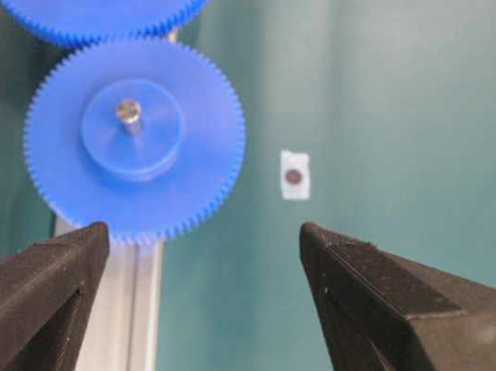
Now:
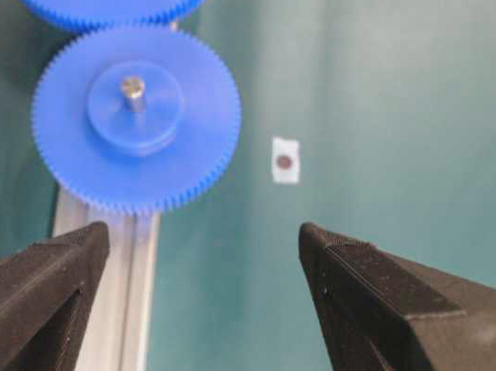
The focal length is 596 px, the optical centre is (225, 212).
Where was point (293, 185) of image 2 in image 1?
[303, 201]
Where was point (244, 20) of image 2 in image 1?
[247, 25]
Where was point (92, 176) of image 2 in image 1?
[89, 205]
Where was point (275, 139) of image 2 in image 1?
[283, 153]
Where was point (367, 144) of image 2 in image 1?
[381, 155]
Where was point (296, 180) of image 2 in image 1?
[306, 196]
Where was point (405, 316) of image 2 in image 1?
on the gripper
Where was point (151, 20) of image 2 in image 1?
[147, 32]
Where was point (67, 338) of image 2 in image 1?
on the gripper
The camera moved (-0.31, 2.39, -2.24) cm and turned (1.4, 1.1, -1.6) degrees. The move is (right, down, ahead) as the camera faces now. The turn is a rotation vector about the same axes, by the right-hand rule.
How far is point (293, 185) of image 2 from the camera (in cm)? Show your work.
In image 1: (303, 201)
Lens distortion: small
With the camera's turn undone = (303, 201) rotated by (-1.4, -1.1, 1.6) degrees = (291, 218)
Shift in y = 218 − 185 = 33 px
Pixels from centre = 218 − 212 = 6 px
Depth = (focal length × move down − pixels from centre × move ahead) ÷ shift = (596 × 2.39 − 6 × (-2.24)) ÷ 33 = (1424.44 − (-13.44)) ÷ 33 = 1437.88 ÷ 33 = 43.6 cm
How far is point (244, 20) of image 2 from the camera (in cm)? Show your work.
In image 1: (247, 25)
Lens distortion: small
With the camera's turn undone = (247, 25) rotated by (-1.4, -1.1, 1.6) degrees = (240, 42)
Shift in y = 42 − 20 = 22 px
Pixels from centre = 42 − 212 = -170 px
Depth = (focal length × move down − pixels from centre × move ahead) ÷ shift = (596 × 2.39 − (-170) × (-2.24)) ÷ 22 = (1424.44 − 380.8) ÷ 22 = 1043.64 ÷ 22 = 47.4 cm
